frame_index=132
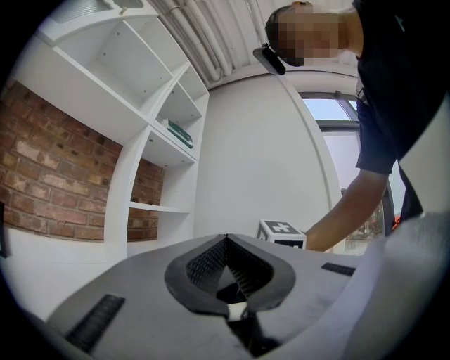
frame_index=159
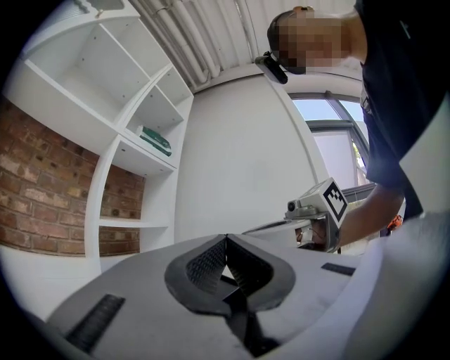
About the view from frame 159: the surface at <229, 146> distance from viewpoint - 85.7 centimeters
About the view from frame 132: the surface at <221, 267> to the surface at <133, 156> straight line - 36.1 centimeters
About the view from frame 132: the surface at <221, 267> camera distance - 9.0 centimeters
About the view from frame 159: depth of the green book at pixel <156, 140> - 39.4 centimeters
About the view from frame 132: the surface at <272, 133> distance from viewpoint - 81.9 centimeters
